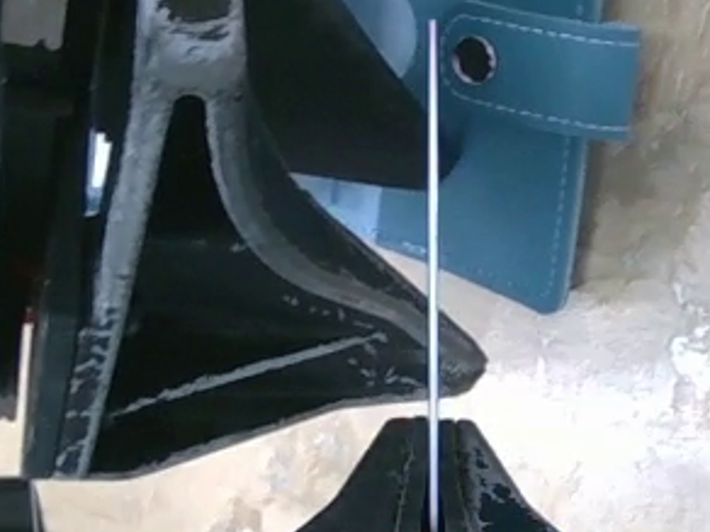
Pixel 334,132 vs pixel 249,406, which is nearer the lens?
=> pixel 249,406
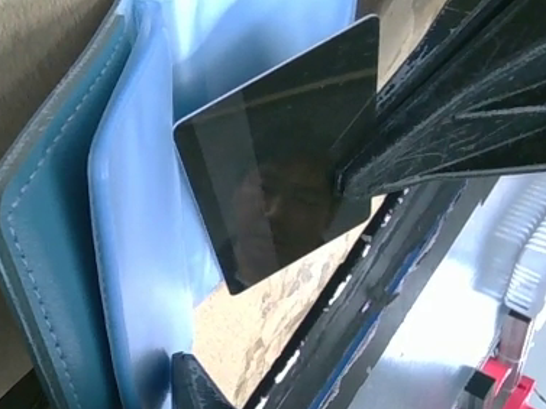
Pixel 519,3 vs pixel 106,46, which is nearer the lens?
=> pixel 106,46
